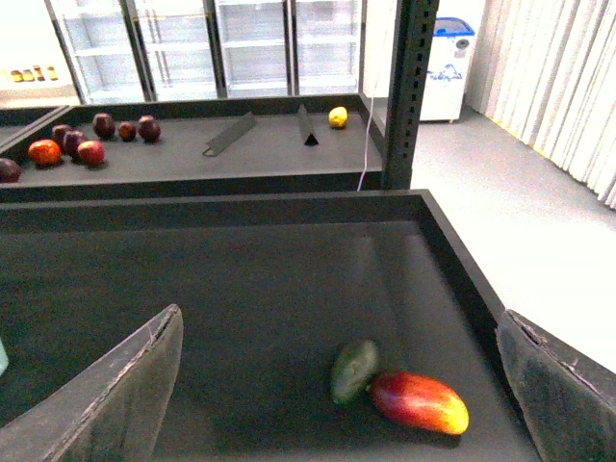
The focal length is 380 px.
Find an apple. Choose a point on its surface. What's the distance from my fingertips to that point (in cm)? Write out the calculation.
Where the fingertips would meet: pixel (338, 321), depth: about 10.0 cm
Apple: pixel (90, 151), depth: about 115.4 cm
Forward = object depth - fingertip depth = 115.4 - 10.0 = 105.4 cm
Right of the fingertips: about -66.7 cm
Down from the fingertips: about -27.8 cm
Total distance = sqrt(forward^2 + right^2 + down^2) = sqrt(105.4^2 + (-66.7)^2 + (-27.8)^2) = 127.8 cm
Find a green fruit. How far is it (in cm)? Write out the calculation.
Pixel: (356, 365)
Edges: (333, 399), (372, 341)
Size in pixels = sqrt((372 - 333)^2 + (399 - 341)^2) = 70 px
True size: about 9.4 cm
Depth = focal length * true size / size in pixels = 380 * 9.4 / 70 = 51.0 cm
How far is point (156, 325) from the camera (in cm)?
8.6
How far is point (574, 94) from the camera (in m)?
2.481
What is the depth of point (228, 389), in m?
0.531
